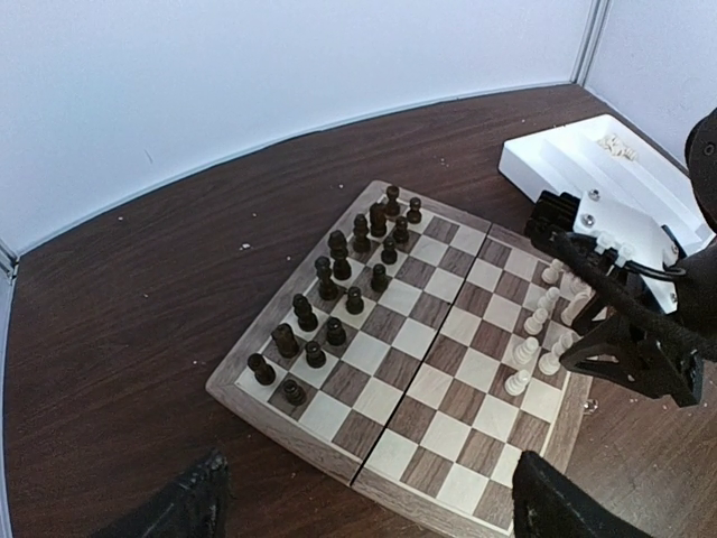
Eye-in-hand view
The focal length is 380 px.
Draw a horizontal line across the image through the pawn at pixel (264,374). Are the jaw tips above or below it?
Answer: below
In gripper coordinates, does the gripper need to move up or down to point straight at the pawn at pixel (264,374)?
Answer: down
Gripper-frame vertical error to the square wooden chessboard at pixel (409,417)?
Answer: down: 11.9 centimeters
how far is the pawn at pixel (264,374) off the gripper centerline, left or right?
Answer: left: 8.4 centimeters
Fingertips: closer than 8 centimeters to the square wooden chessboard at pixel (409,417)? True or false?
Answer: false
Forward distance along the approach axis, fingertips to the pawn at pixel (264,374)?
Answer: approx. 16.1 centimeters
